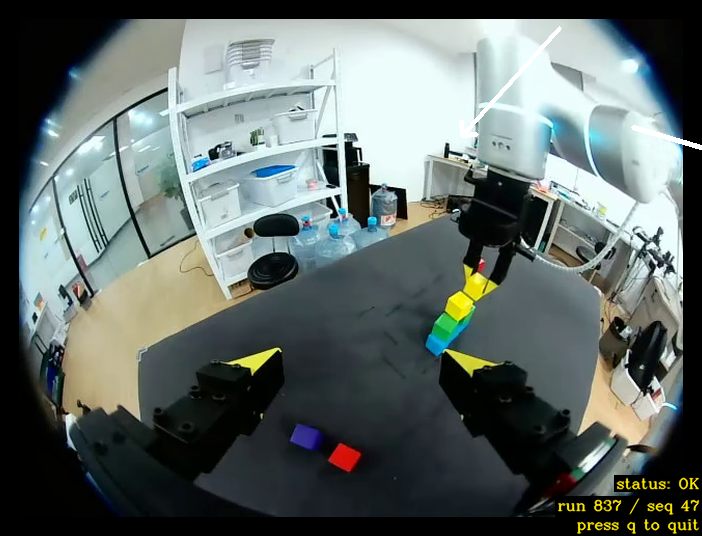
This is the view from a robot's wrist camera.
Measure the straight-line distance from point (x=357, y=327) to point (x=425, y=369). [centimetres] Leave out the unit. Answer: 14.3
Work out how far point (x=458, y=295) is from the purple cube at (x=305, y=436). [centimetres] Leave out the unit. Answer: 30.2
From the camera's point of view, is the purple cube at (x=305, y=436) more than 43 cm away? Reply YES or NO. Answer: NO
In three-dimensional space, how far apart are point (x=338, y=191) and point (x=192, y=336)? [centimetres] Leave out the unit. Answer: 148.5
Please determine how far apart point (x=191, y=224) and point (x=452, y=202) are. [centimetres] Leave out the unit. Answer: 363.8
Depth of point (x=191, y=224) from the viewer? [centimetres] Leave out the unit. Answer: 248.7
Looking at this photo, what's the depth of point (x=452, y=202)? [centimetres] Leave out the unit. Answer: 239.8
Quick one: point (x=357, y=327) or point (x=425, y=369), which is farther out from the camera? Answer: point (x=357, y=327)
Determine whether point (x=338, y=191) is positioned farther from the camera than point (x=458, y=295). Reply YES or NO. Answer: YES
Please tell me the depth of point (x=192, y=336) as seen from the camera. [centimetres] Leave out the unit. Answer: 35.1
